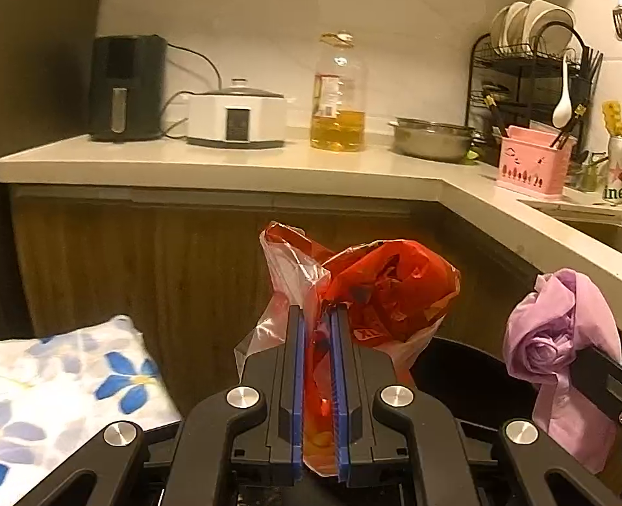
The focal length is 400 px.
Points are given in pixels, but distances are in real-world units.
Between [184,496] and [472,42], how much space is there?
1.51 meters

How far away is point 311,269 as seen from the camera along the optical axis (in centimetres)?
11.5

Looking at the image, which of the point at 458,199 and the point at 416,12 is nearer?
the point at 458,199

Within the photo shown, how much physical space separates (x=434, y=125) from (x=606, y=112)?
0.49m

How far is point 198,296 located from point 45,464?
1.934ft

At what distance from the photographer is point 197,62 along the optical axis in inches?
44.38

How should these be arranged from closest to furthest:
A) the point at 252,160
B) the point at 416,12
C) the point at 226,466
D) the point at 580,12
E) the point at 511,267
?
the point at 226,466 → the point at 511,267 → the point at 252,160 → the point at 580,12 → the point at 416,12

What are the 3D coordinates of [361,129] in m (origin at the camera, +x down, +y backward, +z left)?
(-0.344, -1.081, -0.141)

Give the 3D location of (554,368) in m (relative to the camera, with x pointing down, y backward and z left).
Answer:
(0.048, -0.136, -0.097)

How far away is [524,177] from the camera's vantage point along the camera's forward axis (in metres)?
0.73

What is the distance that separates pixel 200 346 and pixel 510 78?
4.320 ft

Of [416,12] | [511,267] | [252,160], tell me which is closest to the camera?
[511,267]

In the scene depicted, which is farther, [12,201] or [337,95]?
[337,95]

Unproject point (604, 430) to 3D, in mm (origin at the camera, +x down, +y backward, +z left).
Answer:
(77, -121, -120)

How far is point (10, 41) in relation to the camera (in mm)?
609

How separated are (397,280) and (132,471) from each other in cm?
8.5

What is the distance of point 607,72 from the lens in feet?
2.72

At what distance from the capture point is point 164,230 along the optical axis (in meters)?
0.77

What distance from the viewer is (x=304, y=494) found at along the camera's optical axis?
221 mm

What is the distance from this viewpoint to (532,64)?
0.93m

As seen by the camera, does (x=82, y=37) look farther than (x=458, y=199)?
Yes

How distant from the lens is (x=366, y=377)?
0.09 m

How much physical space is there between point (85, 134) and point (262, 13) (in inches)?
27.17
